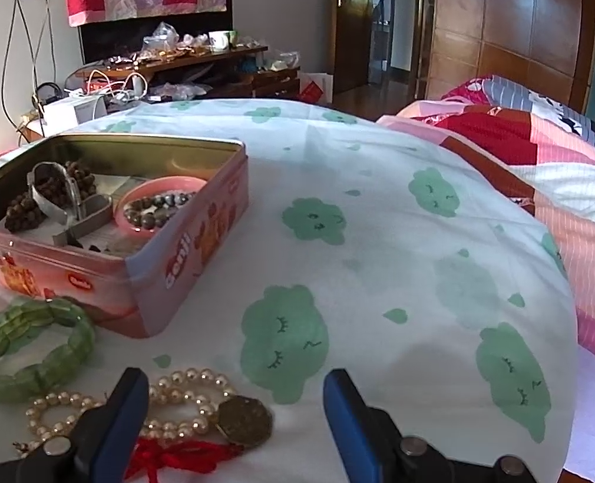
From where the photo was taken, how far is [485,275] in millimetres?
210

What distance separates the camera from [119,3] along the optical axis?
1.132 metres

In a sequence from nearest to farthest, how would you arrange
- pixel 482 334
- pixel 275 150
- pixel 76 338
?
1. pixel 76 338
2. pixel 482 334
3. pixel 275 150

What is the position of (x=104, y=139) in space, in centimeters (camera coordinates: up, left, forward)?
(9.2, 16.0, 27.0)

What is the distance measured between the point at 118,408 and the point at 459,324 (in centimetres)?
16.7

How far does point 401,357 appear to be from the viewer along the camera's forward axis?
0.520ft

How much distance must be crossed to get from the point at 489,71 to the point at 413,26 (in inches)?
94.72

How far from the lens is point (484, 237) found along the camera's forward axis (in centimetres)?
24.4

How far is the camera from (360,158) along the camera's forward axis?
1.121 ft

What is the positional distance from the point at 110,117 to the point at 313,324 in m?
0.410

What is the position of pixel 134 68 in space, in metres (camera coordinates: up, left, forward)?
(0.689, 0.588, 1.171)

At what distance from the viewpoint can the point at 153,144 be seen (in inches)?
10.44

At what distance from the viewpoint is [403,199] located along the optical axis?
28.4 cm

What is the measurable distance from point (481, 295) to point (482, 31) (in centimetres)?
290.1

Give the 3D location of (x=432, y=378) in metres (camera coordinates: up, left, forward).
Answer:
(-0.059, -0.064, 0.148)

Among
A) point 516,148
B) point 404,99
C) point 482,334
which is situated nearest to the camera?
point 482,334

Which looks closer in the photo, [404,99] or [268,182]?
[268,182]

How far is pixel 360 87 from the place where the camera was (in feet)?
11.761

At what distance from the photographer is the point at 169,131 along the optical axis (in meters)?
0.383

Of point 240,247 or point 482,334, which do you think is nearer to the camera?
point 482,334

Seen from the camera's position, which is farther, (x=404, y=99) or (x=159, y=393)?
(x=404, y=99)

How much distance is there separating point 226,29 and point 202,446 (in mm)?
2058

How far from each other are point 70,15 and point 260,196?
4.528 ft
